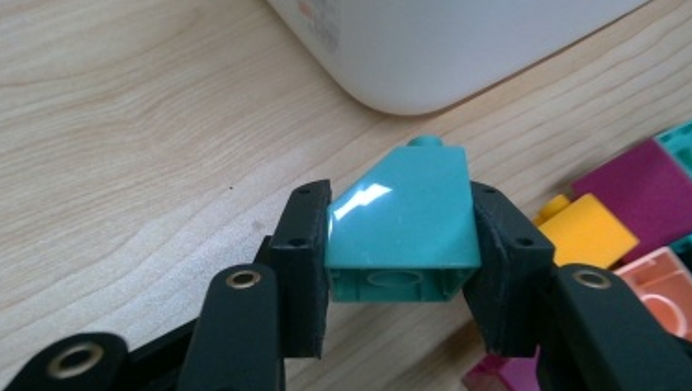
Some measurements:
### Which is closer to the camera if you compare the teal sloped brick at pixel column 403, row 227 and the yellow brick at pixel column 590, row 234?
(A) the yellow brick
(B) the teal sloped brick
(B)

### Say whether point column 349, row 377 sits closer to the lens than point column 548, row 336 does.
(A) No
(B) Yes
(A)

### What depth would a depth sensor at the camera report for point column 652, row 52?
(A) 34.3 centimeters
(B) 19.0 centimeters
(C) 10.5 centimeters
(B)

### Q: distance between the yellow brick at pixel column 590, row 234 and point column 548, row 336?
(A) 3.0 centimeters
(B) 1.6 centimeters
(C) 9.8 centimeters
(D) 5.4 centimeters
(D)

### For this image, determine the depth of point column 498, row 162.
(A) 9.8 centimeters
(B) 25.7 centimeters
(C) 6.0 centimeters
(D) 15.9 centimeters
(D)

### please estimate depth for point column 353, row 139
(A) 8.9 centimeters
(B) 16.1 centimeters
(B)

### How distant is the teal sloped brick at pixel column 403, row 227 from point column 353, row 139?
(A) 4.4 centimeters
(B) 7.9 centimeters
(B)

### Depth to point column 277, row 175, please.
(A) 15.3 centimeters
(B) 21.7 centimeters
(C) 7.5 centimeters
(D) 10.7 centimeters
(A)

